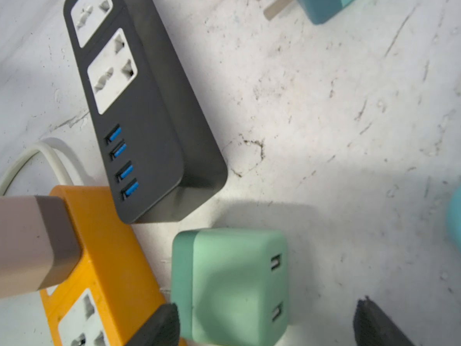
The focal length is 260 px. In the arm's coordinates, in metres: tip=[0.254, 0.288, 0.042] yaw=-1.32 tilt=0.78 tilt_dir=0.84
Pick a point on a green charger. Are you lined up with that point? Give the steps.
Green charger: at (230, 264)
Spot straight below the gripper: (263, 312)
Error right in the image ~ -0.013 m
Error up in the image ~ 0.016 m
Image right, in the arm's axes = (cos(yaw), sin(yaw)) = (cos(-1.32), sin(-1.32)) = (0.248, -0.969)
Image up, in the arm's axes = (-sin(yaw), cos(yaw)) = (0.969, 0.248)
Move = error right * image right + error up * image up = -0.013 * (0.248, -0.969) + 0.016 * (0.969, 0.248) = (0.012, 0.017) m
Goal = tip + move = (0.254, 0.288) + (0.012, 0.017) = (0.266, 0.305) m
Distance to move = sqrt(0.012**2 + 0.017**2) = 0.021 m
Lined up (within 0.02 m)? 0.021 >= 0.02, so no
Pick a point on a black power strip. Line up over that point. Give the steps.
Black power strip: at (166, 167)
Spot straight below the gripper: (263, 312)
Error right in the image ~ -0.043 m
Error up in the image ~ 0.052 m
Image right, in the arm's axes = (cos(yaw), sin(yaw)) = (cos(-1.32), sin(-1.32)) = (0.248, -0.969)
Image up, in the arm's axes = (-sin(yaw), cos(yaw)) = (0.969, 0.248)
Move = error right * image right + error up * image up = -0.043 * (0.248, -0.969) + 0.052 * (0.969, 0.248) = (0.040, 0.055) m
Goal = tip + move = (0.254, 0.288) + (0.040, 0.055) = (0.294, 0.343) m
Distance to move = sqrt(0.040**2 + 0.055**2) = 0.068 m
Lined up before moving (within 0.02 m)? 0.068 >= 0.02, so no
